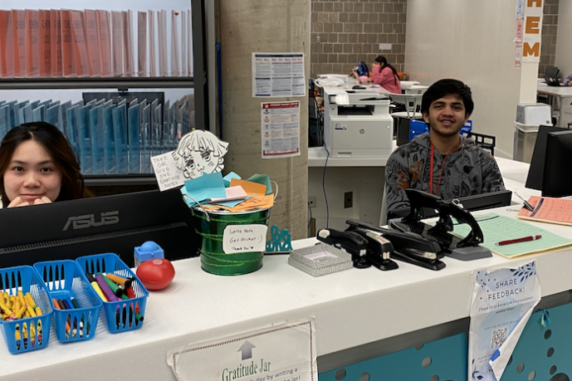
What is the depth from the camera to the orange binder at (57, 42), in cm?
274.0
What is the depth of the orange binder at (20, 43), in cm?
271.1
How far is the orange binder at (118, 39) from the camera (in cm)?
278.3
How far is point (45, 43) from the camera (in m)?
2.730
